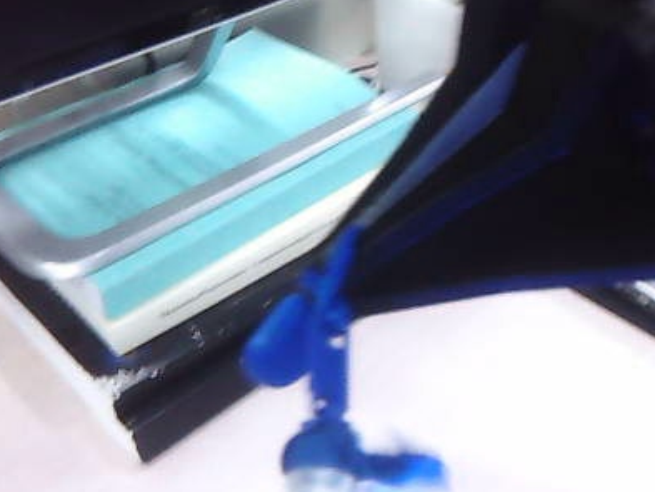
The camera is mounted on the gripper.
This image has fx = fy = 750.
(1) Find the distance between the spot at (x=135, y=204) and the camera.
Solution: About 17.8 inches from the camera.
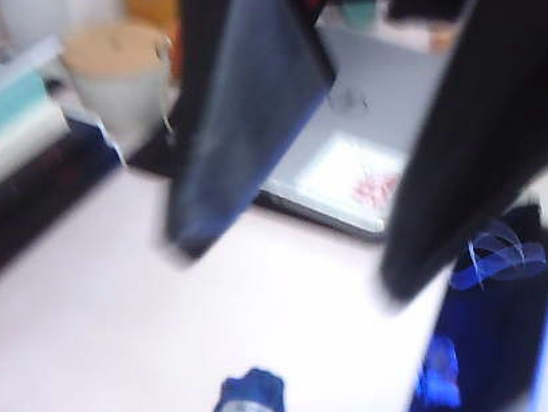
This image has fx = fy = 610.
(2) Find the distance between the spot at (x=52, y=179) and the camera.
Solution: About 20.1 inches from the camera.
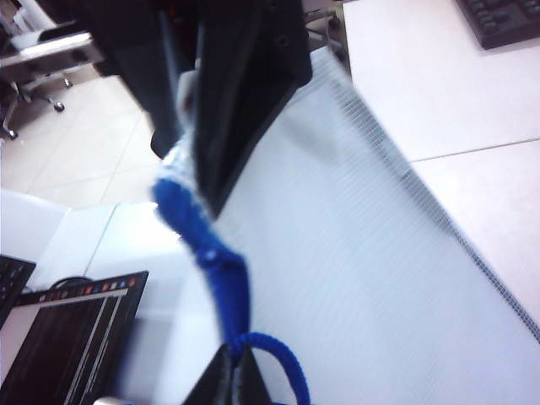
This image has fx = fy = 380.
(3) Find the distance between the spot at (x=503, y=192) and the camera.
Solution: About 16.0 inches from the camera.
